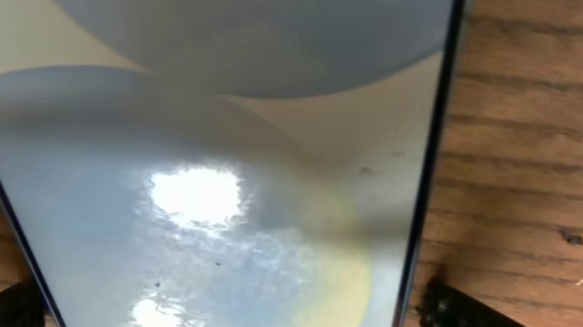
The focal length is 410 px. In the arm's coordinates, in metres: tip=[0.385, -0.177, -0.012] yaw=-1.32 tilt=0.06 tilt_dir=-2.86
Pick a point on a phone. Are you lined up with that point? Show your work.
Phone: at (199, 78)
Where the gripper would land: (233, 302)
Gap right in the picture ≈ -0.005 m
Gap up in the picture ≈ 0.056 m
Picture right, in the arm's axes = (cos(yaw), sin(yaw)) = (cos(-1.32), sin(-1.32)) = (0.248, -0.969)
Picture up, in the arm's axes = (-sin(yaw), cos(yaw)) = (0.969, 0.248)
Move = gap right × picture right + gap up × picture up = -0.005 × (0.248, -0.969) + 0.056 × (0.969, 0.248) = (0.053, 0.019) m
Target = tip + move = (0.385, -0.177) + (0.053, 0.019) = (0.438, -0.158) m
Distance to move = √(0.053² + 0.019²) = 0.056 m
Lined up (within 0.02 m)? 0.056 ≥ 0.02, so no
